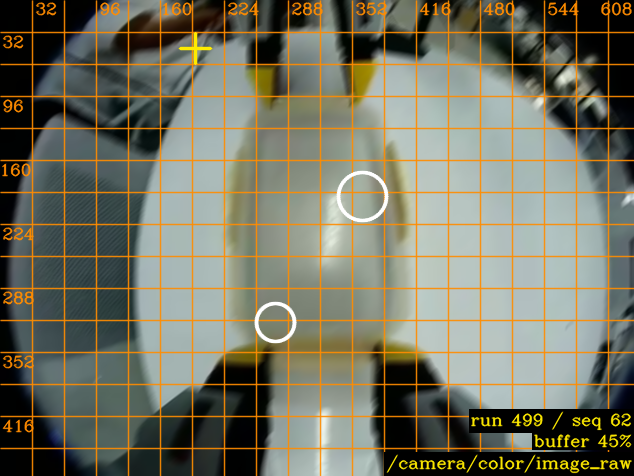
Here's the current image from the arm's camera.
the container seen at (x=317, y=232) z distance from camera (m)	0.145
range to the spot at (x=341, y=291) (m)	0.136
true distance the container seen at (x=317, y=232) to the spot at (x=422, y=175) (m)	0.109
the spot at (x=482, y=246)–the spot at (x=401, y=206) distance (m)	0.094
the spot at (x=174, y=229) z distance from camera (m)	0.158
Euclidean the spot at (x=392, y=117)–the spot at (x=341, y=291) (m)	0.174
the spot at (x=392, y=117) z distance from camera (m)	0.176
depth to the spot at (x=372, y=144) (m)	0.168
